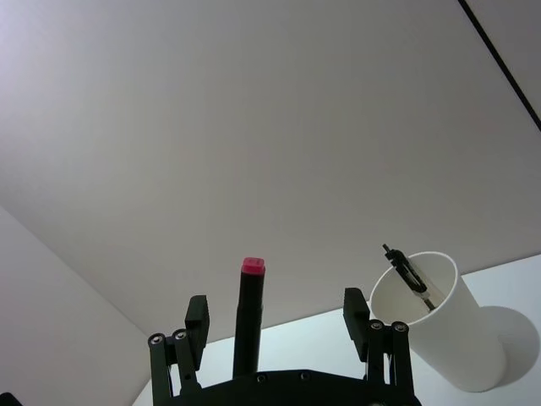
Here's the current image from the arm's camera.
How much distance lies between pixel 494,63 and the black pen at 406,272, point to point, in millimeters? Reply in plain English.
Measured point to point, pixel 494,63 and the black pen at 406,272 are 204 mm apart.
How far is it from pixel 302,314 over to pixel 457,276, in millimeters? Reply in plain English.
The direct distance between pixel 302,314 and pixel 457,276 works out to 373 mm.
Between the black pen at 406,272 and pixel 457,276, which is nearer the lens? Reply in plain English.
Comparing pixel 457,276 and the black pen at 406,272, the smaller distance from the camera belongs to pixel 457,276.
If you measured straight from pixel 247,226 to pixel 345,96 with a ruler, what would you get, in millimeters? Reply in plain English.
The estimated distance from pixel 345,96 to pixel 247,226 is 255 mm.
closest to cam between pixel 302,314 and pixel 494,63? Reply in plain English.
Between pixel 302,314 and pixel 494,63, the one more in the foreground is pixel 494,63.
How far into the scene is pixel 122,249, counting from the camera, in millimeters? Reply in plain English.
In this image, the depth of pixel 122,249 is roughly 704 mm.
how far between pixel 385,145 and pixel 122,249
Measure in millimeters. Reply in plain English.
Between pixel 385,145 and pixel 122,249, the distance is 579 mm.
